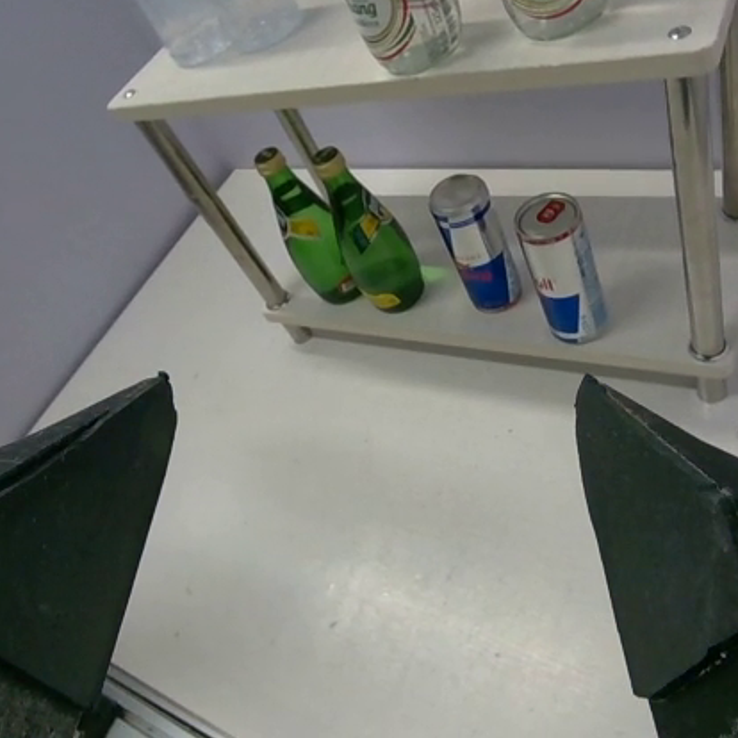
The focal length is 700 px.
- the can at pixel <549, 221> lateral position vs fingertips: right: 120 mm
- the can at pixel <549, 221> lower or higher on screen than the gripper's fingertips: higher
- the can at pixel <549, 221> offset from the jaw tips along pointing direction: 314 mm
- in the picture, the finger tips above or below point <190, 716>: above
